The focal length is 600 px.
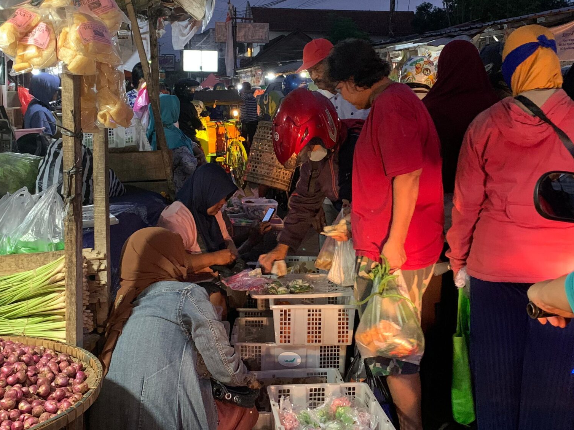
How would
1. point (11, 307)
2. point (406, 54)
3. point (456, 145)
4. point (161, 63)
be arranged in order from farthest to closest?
point (161, 63), point (406, 54), point (456, 145), point (11, 307)

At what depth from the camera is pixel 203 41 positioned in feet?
160

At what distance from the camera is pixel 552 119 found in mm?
2697

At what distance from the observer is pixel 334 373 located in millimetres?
3600

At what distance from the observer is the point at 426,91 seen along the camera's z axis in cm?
502

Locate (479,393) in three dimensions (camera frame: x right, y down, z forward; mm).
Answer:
(999, 922, 3199)

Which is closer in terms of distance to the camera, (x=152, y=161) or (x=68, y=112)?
(x=68, y=112)

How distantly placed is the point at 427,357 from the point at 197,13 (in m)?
3.58

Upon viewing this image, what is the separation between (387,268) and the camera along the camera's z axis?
126 inches

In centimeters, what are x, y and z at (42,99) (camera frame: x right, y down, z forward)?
(-377, -179, 930)

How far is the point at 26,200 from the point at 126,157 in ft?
9.52

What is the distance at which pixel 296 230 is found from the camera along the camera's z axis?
13.9ft

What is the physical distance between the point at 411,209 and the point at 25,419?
196cm

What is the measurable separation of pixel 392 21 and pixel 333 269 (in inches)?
831

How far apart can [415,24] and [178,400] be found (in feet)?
98.7

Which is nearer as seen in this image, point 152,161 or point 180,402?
point 180,402

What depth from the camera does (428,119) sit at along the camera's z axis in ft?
10.2

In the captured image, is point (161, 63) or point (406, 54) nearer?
point (406, 54)

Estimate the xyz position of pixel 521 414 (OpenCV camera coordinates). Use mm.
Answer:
(1183, 996, 3101)

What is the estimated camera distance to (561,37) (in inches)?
342

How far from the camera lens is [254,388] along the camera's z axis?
129 inches

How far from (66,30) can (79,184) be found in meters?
0.64

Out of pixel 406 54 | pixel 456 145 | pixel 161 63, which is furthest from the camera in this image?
pixel 161 63
